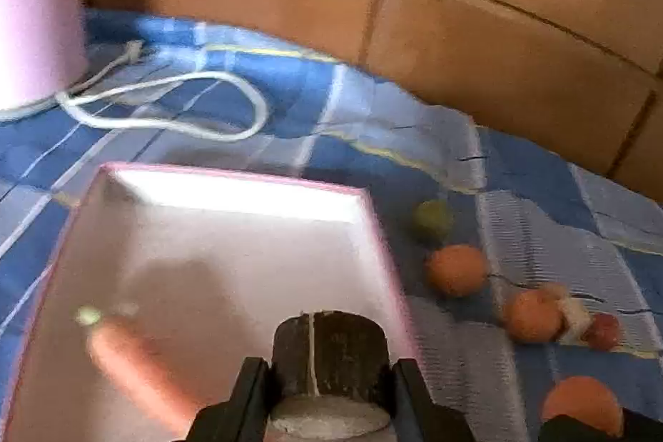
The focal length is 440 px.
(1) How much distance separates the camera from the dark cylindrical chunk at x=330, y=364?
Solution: Approximately 10.8cm.
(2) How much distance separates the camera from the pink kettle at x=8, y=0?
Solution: Approximately 26.9cm.
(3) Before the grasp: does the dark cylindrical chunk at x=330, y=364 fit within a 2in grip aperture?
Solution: yes
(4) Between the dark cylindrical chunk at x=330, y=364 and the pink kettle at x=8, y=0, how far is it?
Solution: Around 42.1cm, point to point.
